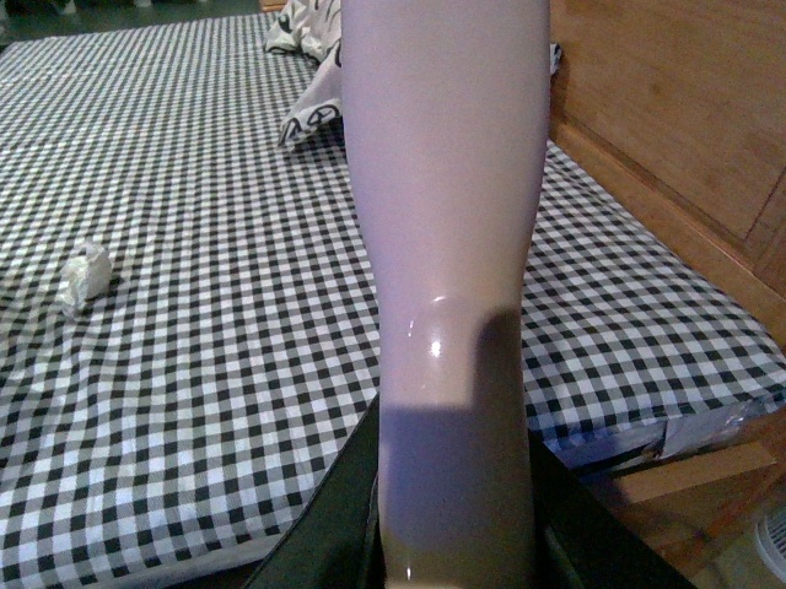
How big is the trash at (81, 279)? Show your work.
Real span ≈ 7.1 cm
Edge pixels: (58, 302), (107, 254)
Span in pixels = √((107 - 58)² + (302 - 254)²) = 69 px
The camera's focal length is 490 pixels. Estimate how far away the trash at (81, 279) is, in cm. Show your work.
Distance = focal length × real span / span in pixels = 490 × 7.1 / 69 = 50.4 cm
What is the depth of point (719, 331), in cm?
45.6
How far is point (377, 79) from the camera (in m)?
0.091
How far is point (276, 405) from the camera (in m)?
0.407
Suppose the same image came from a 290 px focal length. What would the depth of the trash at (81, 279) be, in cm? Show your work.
Distance = focal length × real span / span in pixels = 290 × 7.1 / 69 = 29.8 cm
